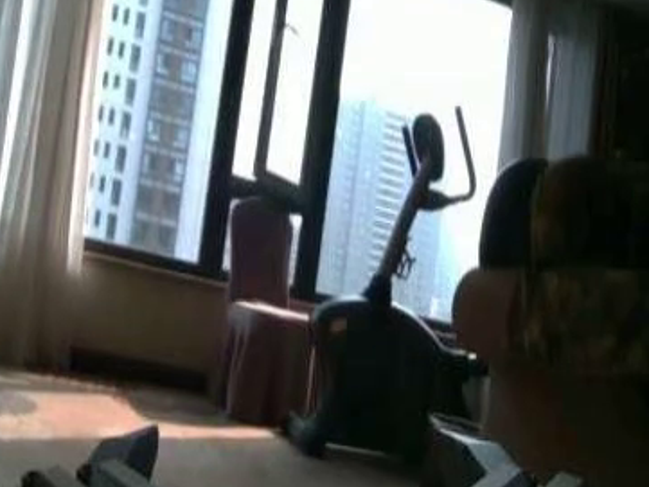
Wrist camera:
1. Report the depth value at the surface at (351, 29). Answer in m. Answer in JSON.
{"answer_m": 3.82}
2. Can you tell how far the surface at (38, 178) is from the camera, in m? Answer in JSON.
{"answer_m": 2.85}
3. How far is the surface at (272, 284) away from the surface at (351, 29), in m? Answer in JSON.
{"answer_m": 1.39}
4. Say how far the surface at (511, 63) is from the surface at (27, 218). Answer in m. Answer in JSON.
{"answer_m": 3.02}
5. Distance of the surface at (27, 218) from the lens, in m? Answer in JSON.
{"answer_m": 2.83}
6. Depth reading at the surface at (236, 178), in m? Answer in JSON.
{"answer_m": 3.47}
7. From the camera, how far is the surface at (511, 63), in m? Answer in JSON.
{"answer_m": 3.94}
